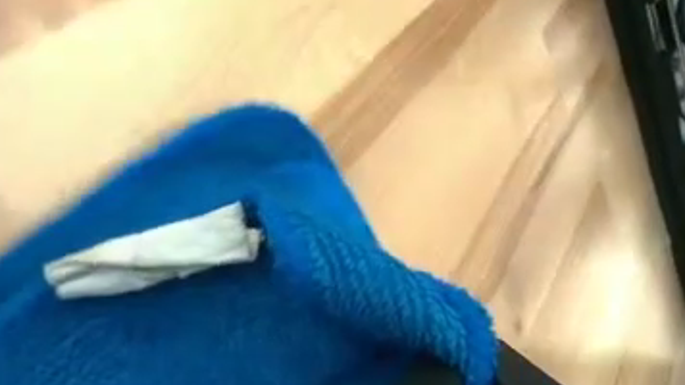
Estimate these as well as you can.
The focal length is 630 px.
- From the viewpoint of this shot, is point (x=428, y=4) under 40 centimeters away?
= Yes
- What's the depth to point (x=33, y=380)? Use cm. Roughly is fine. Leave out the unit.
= 11
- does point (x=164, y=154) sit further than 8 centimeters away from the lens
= Yes
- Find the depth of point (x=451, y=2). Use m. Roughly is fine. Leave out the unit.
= 0.22
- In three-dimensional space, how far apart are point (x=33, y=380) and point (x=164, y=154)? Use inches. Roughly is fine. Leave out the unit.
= 2
